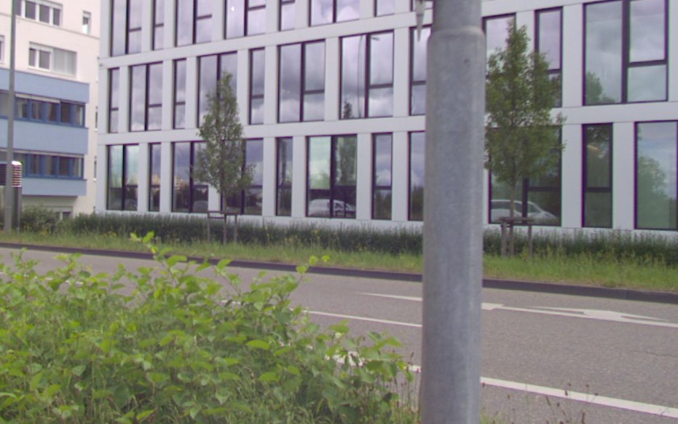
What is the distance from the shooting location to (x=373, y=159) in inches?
1031

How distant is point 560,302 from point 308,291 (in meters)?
3.38

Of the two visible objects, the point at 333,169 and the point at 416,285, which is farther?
the point at 333,169

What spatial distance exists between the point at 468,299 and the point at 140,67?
80.7 ft

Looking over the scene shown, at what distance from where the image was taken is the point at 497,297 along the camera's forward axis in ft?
34.8

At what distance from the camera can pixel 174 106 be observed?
30.8 metres

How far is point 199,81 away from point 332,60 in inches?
257

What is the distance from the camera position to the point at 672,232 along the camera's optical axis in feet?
72.2

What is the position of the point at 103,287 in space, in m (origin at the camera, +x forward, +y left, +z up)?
(10.68, 3.56, -1.13)

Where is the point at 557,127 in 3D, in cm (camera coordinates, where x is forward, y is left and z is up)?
(1927, -531, 205)

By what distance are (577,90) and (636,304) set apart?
13880 millimetres

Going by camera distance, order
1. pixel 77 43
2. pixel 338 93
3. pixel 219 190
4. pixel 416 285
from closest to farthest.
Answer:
1. pixel 416 285
2. pixel 219 190
3. pixel 338 93
4. pixel 77 43

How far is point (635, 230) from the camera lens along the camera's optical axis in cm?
2226

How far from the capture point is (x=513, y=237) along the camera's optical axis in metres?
19.3

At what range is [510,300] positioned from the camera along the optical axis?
10.4 m

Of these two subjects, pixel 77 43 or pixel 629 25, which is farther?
pixel 77 43

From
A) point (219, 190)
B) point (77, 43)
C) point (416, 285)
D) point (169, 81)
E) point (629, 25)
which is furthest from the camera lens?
point (77, 43)

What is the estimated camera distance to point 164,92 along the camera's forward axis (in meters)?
30.6

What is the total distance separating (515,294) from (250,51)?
788 inches

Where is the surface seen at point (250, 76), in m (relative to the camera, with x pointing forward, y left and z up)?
(28.82, 3.53, 5.30)

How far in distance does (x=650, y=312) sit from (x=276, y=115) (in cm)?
2003

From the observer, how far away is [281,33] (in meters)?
28.3

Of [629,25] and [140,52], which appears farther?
[140,52]
